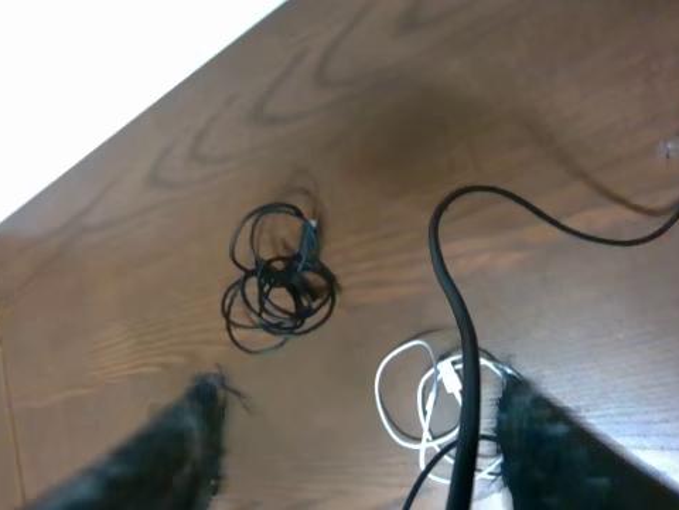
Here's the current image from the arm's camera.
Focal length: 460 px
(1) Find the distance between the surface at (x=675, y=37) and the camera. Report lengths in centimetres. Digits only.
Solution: 32.4
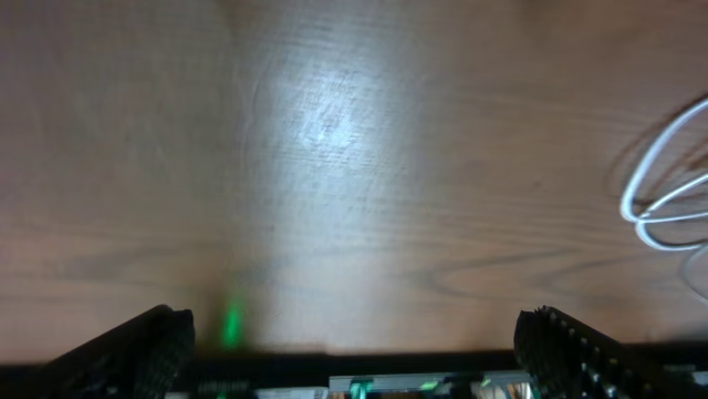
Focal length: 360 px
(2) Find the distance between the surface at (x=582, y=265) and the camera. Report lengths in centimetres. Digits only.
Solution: 24.9
